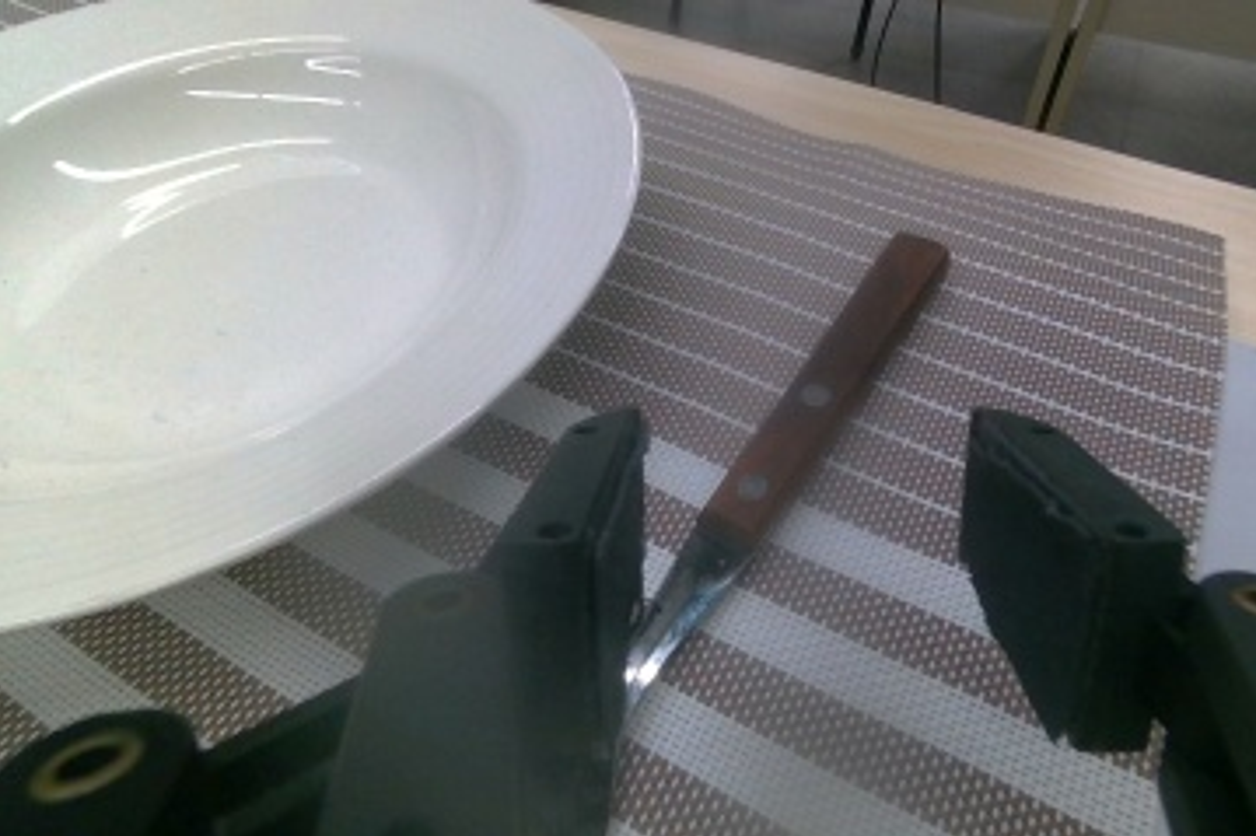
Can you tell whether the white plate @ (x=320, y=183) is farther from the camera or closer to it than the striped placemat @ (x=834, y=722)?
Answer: farther
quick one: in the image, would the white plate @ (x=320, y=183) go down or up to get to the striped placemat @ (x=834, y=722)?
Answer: down
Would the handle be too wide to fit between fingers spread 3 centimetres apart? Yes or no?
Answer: No.
